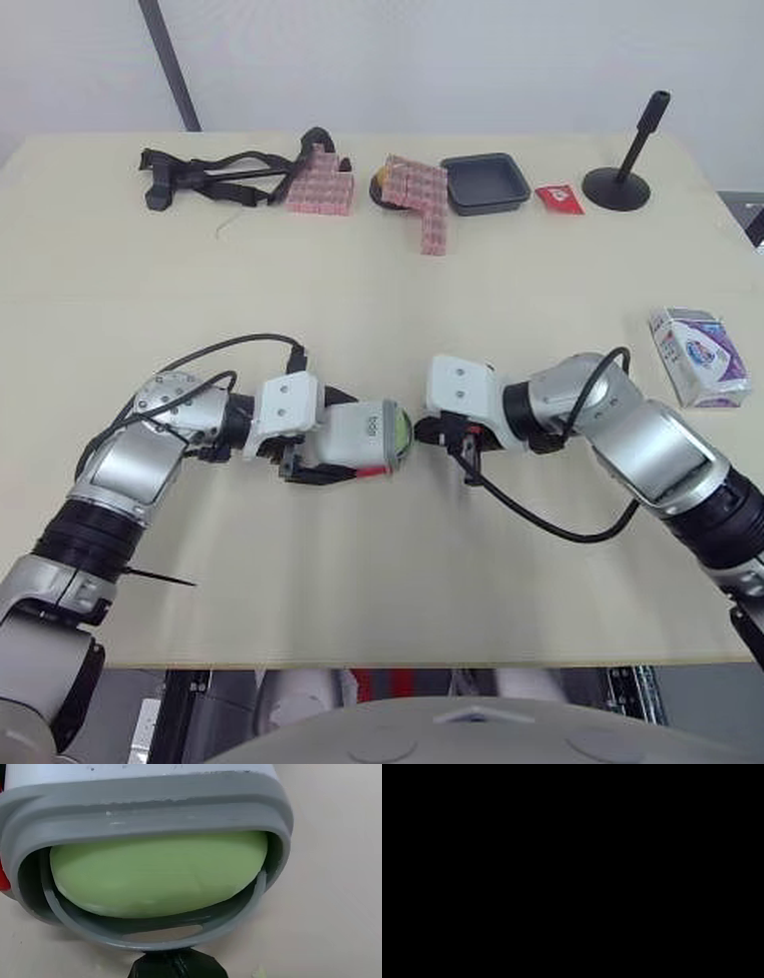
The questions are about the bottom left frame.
What does the green soap bar at column 161, row 875 measure across in m? -> About 0.017 m.
What is the distance between the camera and the green soap bar at column 161, row 875 in m? -> About 0.082 m.
What's the real length of the green soap bar at column 161, row 875, longest dimension in m? -> About 0.045 m.
